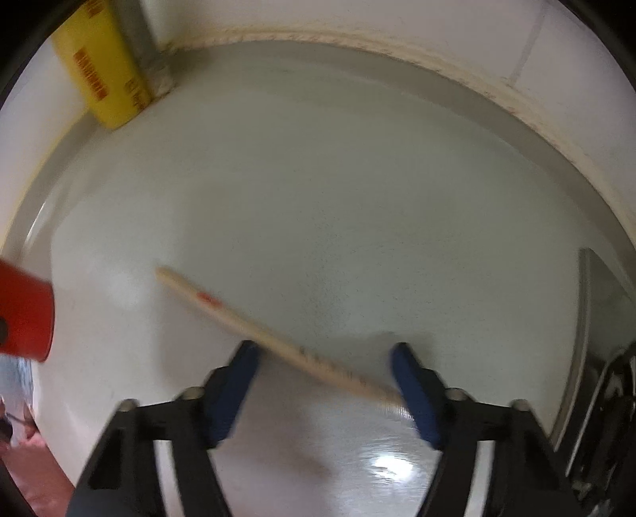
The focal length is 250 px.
Which lies at a shorter distance from the camera: the spot at (262, 150) or the spot at (257, 366)?
Answer: spot at (257, 366)
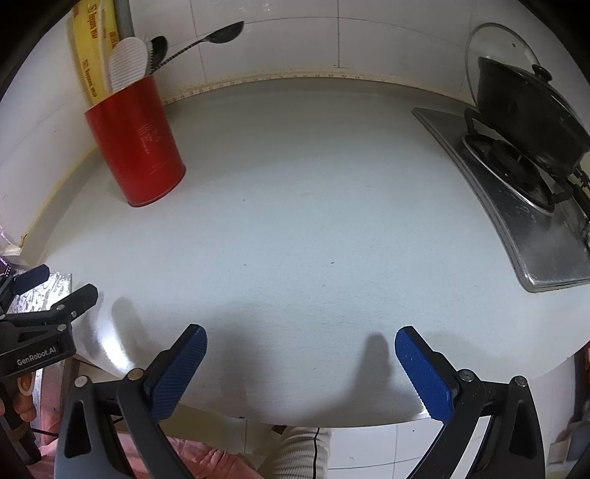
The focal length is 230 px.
Which lies at a shorter distance from the camera: the spot at (330, 137) or the spot at (356, 193)?
Answer: spot at (356, 193)
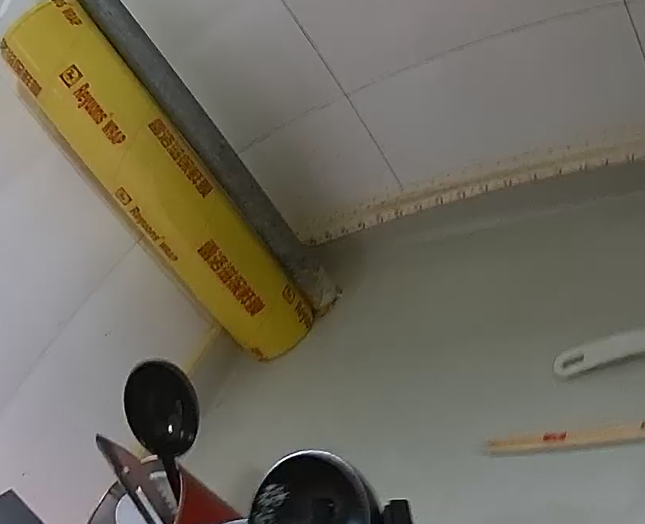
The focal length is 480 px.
Which lies at a shorter distance from the camera: the spot at (592, 84) or the spot at (184, 343)?
Answer: spot at (592, 84)
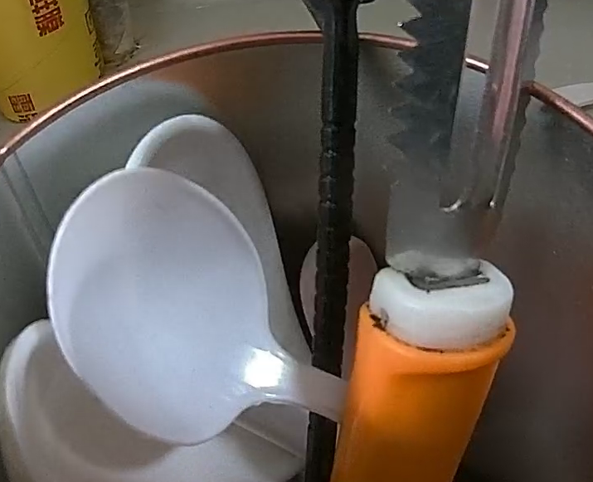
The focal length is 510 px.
Which lies at a shorter distance from the camera: the spot at (39, 39) or the spot at (217, 13)?
Answer: spot at (39, 39)
